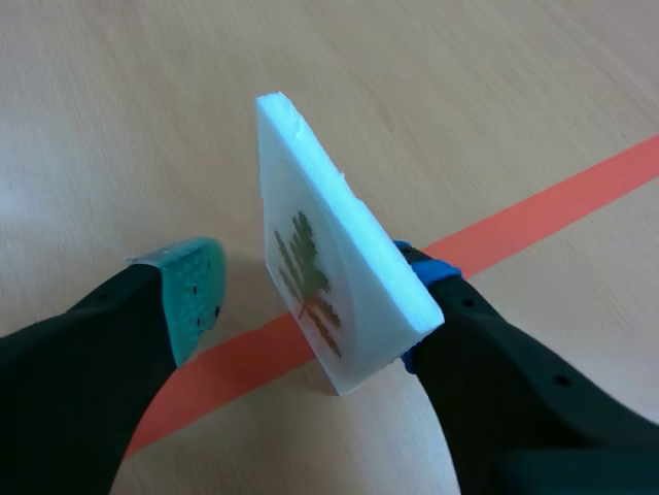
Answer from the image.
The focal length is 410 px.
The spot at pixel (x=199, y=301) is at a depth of 13.4 centimeters.
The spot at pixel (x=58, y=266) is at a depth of 15.4 centimeters.
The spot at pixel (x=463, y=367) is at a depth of 9.6 centimeters.
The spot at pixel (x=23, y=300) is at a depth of 14.7 centimeters.
